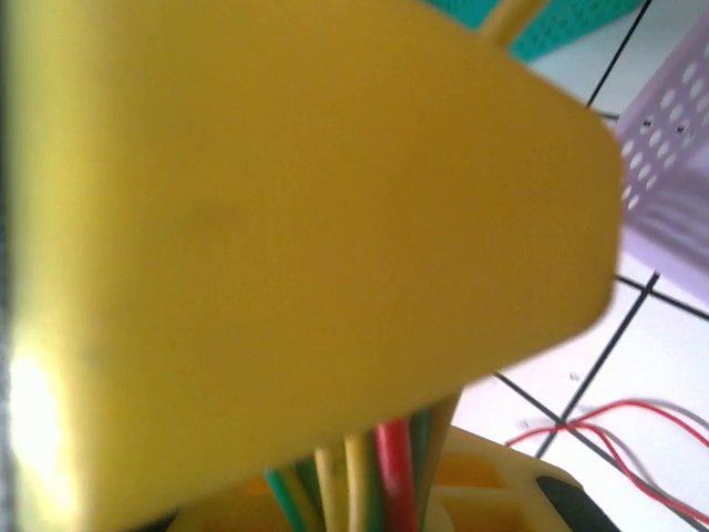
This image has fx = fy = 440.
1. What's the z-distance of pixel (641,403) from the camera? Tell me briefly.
It's 25.6 cm away.
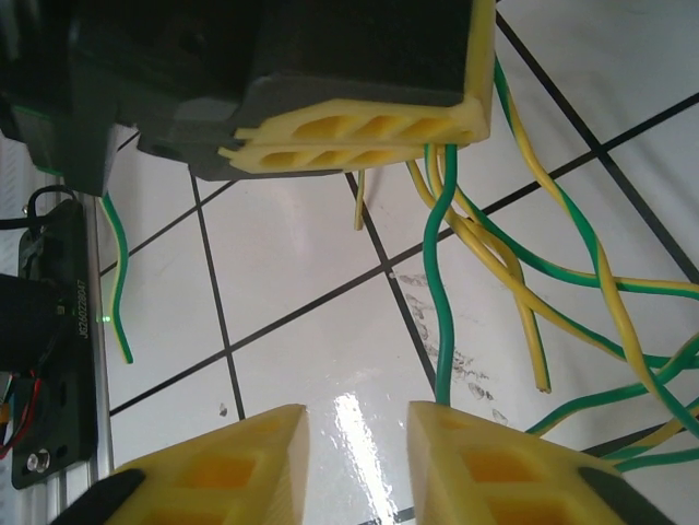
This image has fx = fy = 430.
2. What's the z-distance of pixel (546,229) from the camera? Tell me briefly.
It's 17.4 cm away.
